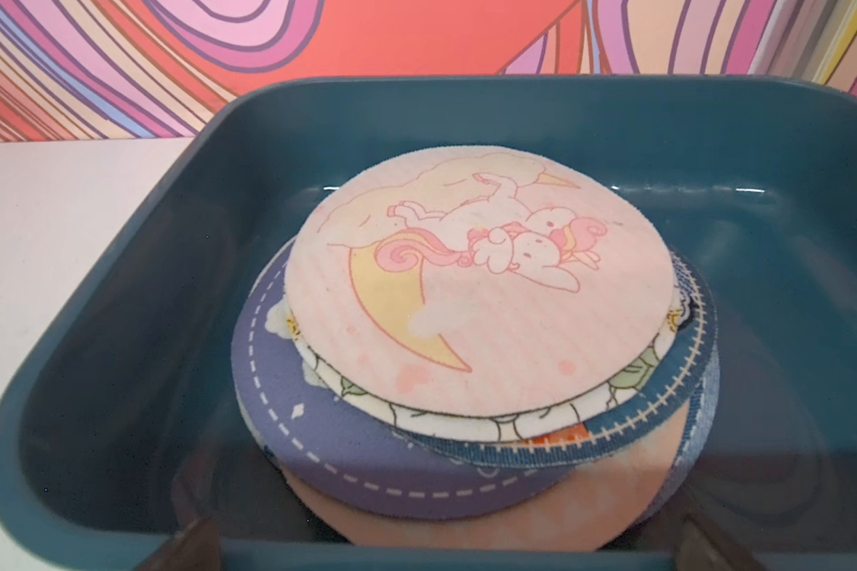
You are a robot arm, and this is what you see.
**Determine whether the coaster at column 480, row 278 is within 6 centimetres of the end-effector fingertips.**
No.

